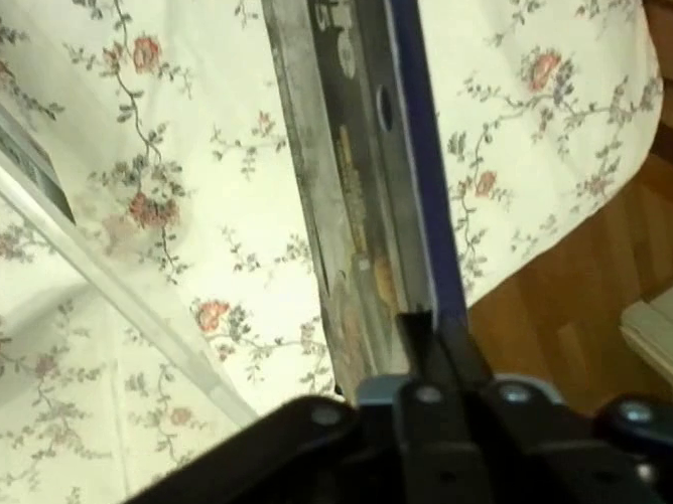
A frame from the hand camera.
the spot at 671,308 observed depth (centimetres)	231
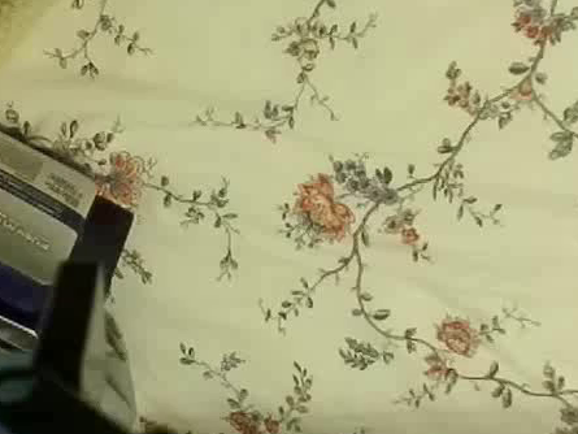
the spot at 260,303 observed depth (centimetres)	55
